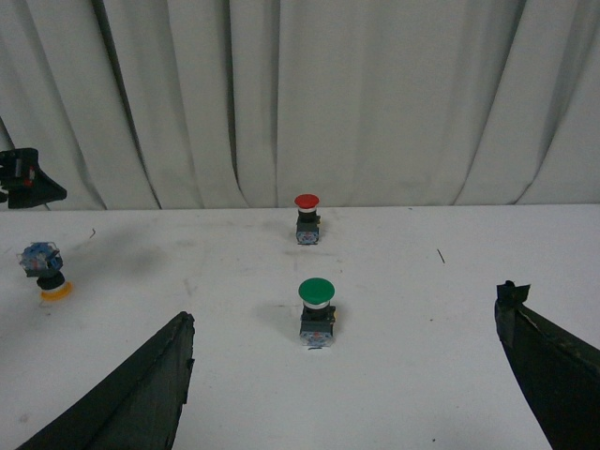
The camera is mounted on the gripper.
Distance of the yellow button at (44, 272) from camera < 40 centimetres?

nope

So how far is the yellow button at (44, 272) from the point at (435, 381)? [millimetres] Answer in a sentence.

The vector from the yellow button at (44, 272) to the point at (435, 381) has a length of 489 millimetres.

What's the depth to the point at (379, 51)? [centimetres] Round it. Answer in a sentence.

Seen from the camera, the point at (379, 51) lies at a depth of 54 centimetres.

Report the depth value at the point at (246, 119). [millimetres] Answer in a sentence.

The point at (246, 119) appears at a camera distance of 604 millimetres.

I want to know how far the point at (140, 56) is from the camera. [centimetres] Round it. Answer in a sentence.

Along the camera's viewing axis, the point at (140, 56) is 55 centimetres out.

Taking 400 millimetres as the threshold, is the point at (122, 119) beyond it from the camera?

yep

